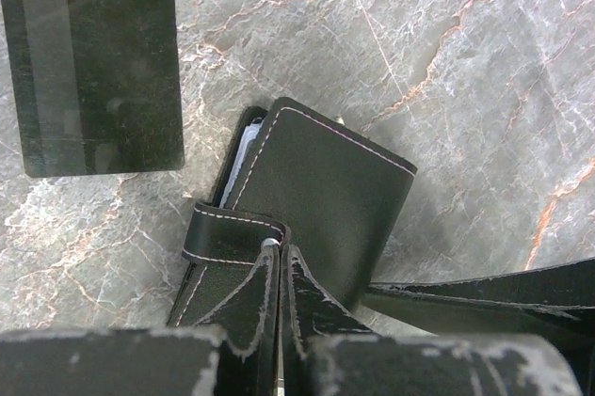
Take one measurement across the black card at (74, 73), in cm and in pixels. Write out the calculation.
Real size: about 5.4 cm
Opposite edges: (12, 78), (178, 67)
Size in the image = sqrt((178 - 12)^2 + (78 - 67)^2) = 166 px
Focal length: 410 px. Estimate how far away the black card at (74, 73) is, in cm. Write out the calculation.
Depth = focal length * real size / size in the image = 410 * 5.4 / 166 = 13.3 cm
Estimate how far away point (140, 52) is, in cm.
14.4
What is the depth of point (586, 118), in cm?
22.9
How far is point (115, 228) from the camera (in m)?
0.151
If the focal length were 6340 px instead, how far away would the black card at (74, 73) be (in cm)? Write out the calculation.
Depth = focal length * real size / size in the image = 6340 * 5.4 / 166 = 206.2 cm
